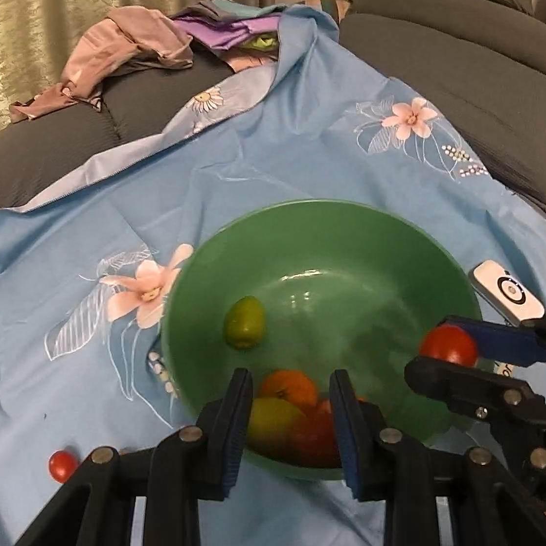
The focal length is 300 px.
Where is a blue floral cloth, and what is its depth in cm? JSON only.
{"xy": [48, 365], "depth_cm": 20.6}
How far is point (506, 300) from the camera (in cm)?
25.9
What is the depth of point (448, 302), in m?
0.200
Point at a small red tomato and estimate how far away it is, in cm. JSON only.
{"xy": [62, 464], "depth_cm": 15.6}
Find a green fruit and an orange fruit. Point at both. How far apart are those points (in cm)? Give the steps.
Green fruit: at (244, 322), depth: about 22.8 cm
Orange fruit: at (288, 389), depth: about 18.6 cm
Difference across the image: about 5.3 cm
Depth difference = 22.8 - 18.6 = 4.2 cm
Total distance = sqrt(difference across the image^2 + depth difference^2) = sqrt(5.3^2 + 4.2^2) = 6.8 cm
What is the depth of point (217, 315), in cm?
23.0
